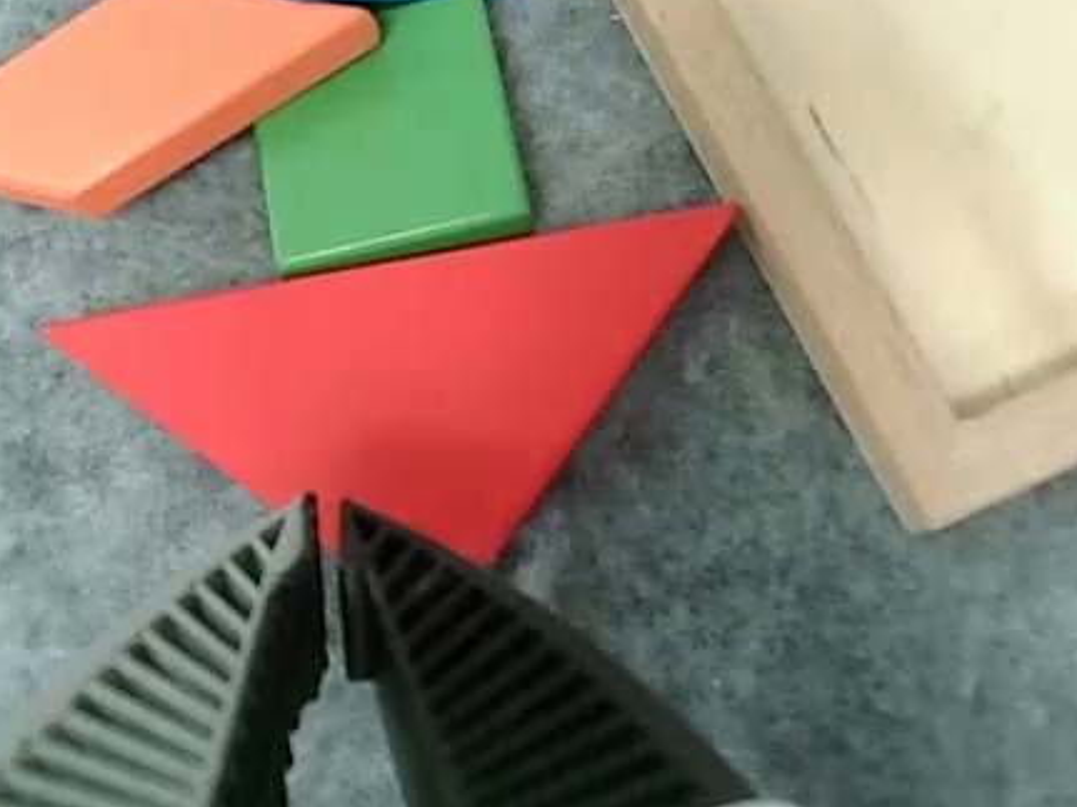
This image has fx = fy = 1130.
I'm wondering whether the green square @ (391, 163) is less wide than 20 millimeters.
no
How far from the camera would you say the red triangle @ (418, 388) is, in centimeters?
15.0
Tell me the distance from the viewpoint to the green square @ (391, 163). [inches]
6.3
